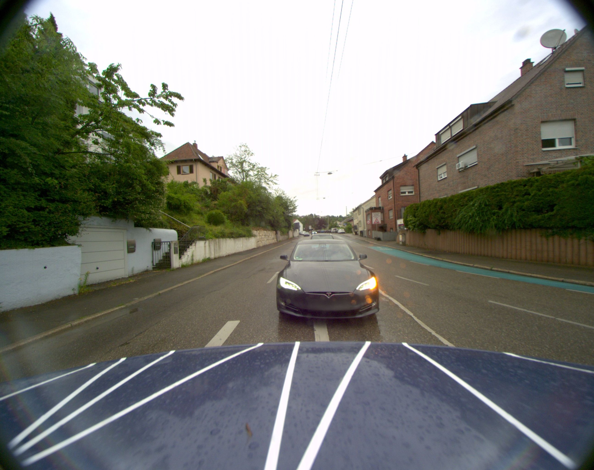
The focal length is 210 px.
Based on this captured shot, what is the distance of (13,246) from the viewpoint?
17.0 ft

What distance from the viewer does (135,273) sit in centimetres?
980

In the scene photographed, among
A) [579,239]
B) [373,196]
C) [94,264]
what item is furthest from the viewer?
[373,196]

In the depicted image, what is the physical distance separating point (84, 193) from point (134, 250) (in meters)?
4.05

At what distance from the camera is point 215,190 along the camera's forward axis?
25428mm

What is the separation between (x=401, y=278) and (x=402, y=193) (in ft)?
79.7

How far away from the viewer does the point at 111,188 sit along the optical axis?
776 cm

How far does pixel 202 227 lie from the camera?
15.0 m

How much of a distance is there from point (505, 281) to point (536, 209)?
4936 millimetres

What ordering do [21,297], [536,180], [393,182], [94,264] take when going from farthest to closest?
[393,182]
[536,180]
[94,264]
[21,297]

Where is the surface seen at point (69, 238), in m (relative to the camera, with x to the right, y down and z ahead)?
(-7.78, 0.05, 7.08)

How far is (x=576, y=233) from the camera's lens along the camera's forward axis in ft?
28.5

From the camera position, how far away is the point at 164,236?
38.3 ft

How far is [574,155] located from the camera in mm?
11629

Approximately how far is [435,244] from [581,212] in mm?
7663

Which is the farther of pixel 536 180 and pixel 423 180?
pixel 423 180

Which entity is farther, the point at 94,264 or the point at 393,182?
the point at 393,182

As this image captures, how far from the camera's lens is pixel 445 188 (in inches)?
715

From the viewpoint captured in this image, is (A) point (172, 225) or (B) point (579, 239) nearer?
(B) point (579, 239)

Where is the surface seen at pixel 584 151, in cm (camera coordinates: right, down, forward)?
(1594, -478, 1160)

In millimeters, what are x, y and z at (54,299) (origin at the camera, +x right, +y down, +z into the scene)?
(-6742, 1726, 5774)

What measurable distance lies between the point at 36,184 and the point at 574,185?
17.9 meters

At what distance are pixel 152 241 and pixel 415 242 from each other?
19.8m
